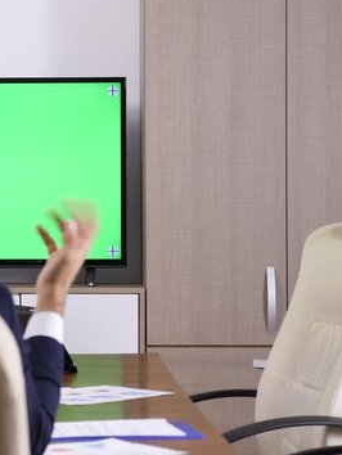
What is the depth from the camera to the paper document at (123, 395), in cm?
587.4
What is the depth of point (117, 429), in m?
5.20
